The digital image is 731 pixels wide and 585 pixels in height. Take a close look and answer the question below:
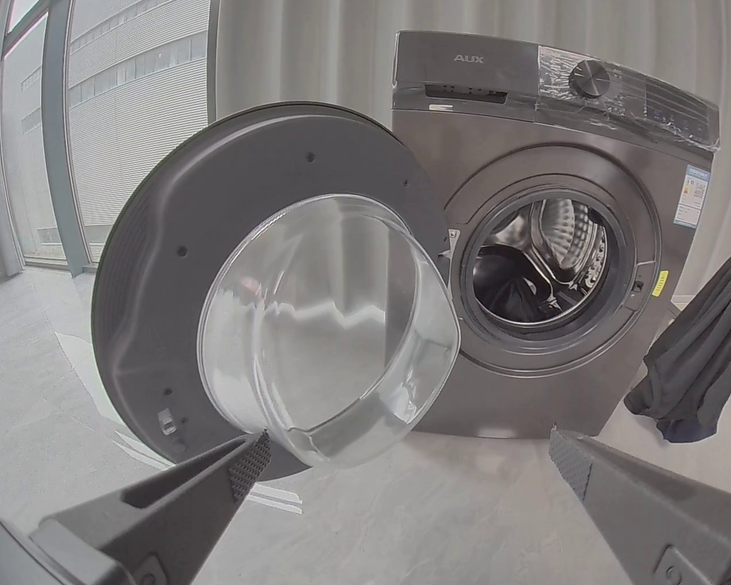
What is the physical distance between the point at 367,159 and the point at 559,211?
626 mm

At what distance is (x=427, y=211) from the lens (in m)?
0.37

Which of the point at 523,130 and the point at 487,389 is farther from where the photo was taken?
the point at 487,389

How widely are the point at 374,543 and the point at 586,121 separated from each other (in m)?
0.82

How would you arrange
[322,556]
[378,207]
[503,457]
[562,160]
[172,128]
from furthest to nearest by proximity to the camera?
[172,128], [503,457], [322,556], [562,160], [378,207]

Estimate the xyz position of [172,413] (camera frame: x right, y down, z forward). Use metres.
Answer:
(-0.173, 0.106, 0.232)

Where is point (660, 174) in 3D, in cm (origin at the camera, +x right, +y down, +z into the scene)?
(47.8, -19.6, 32.2)

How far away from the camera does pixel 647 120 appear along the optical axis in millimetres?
288

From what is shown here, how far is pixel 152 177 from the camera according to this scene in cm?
18.2

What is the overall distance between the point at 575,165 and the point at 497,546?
71.2 cm

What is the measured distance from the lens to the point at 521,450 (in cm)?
63.2

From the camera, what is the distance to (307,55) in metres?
0.78

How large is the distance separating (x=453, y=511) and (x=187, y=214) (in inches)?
26.72

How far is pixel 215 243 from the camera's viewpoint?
0.21m

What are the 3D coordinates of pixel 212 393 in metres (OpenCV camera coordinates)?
(-0.140, 0.091, 0.252)

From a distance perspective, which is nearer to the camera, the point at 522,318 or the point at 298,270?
the point at 298,270

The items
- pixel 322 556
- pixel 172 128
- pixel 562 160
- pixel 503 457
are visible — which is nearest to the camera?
pixel 562 160

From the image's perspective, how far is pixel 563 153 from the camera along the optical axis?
36.8cm

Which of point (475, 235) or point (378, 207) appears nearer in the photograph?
point (378, 207)

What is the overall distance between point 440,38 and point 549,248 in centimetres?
59.2

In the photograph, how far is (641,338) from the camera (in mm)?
455

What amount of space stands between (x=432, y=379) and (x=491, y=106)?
38.7cm

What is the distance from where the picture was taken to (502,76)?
1.084 ft
